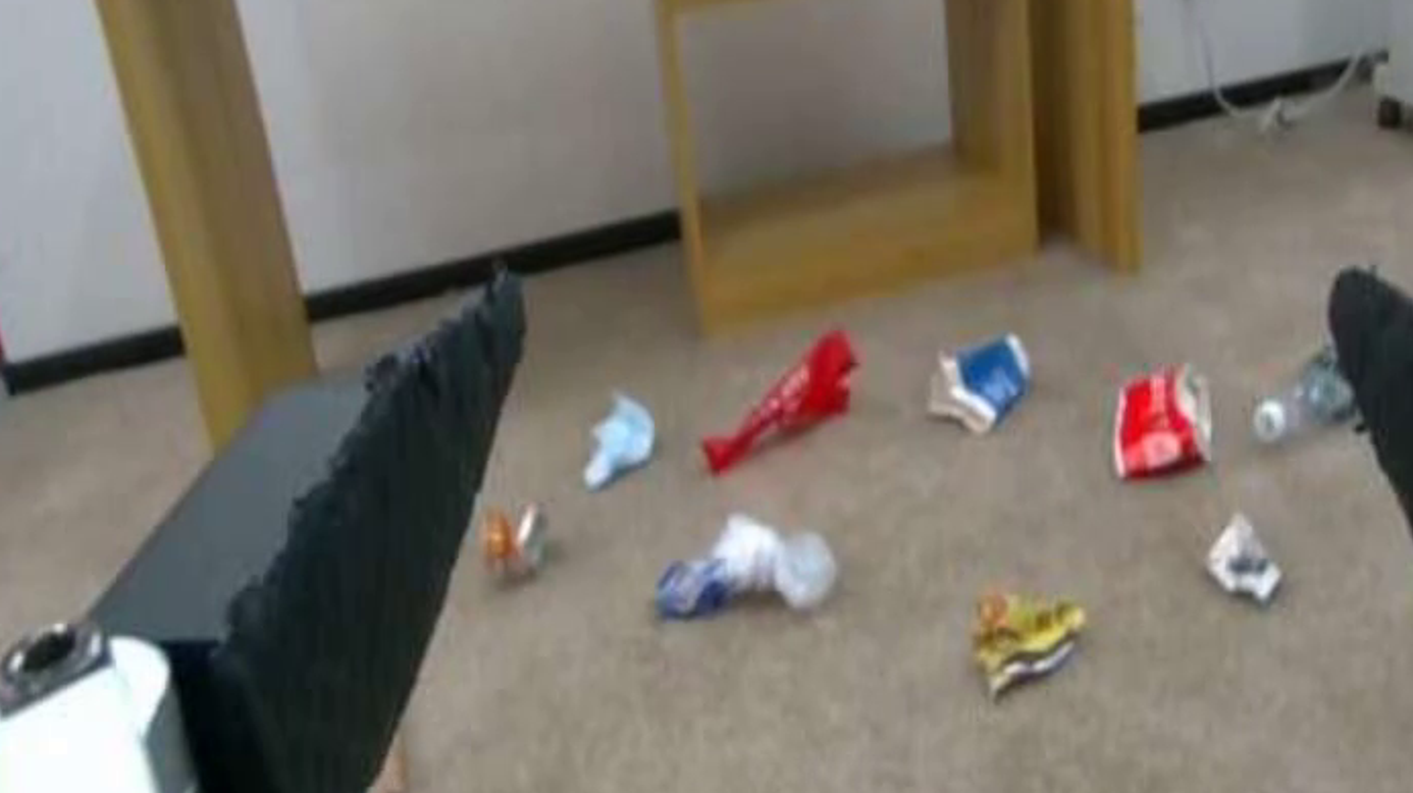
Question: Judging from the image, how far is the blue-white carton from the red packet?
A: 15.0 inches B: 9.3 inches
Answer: B

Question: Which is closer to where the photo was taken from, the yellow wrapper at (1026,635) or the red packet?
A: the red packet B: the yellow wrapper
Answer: B

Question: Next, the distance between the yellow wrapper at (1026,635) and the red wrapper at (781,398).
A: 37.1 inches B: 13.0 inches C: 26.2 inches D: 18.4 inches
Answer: D

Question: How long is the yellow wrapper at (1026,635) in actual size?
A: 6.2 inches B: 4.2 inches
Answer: B

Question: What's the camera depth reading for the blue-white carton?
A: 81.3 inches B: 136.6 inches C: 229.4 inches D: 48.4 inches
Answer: D

